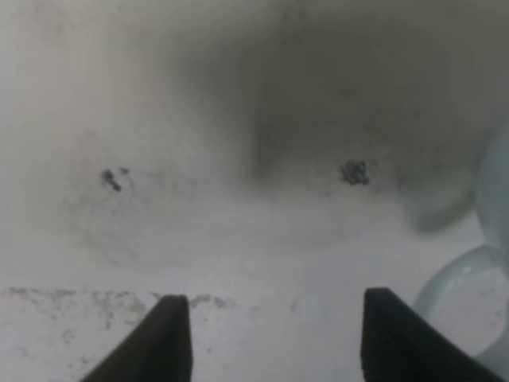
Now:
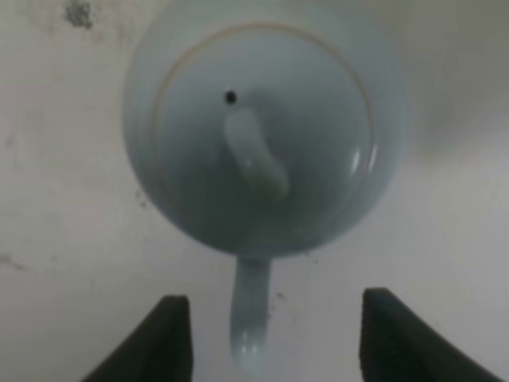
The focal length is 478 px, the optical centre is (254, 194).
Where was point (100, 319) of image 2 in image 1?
out of view
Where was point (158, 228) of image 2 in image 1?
hidden
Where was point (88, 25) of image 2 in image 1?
[365, 181]
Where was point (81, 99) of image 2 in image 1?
[364, 251]
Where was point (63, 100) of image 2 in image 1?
[346, 256]
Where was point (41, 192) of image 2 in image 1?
[331, 350]
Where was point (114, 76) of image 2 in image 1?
[397, 222]
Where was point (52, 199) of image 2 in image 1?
[343, 355]
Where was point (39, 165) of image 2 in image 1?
[326, 323]
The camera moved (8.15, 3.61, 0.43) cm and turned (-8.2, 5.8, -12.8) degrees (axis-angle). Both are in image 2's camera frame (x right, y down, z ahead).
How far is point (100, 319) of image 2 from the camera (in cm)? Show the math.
Match in image 1: out of view, so can't triangulate
Depth ≈ 20.4 cm
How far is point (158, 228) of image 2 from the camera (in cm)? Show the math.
Match in image 1: hidden, so can't triangulate
Depth ≈ 18.9 cm
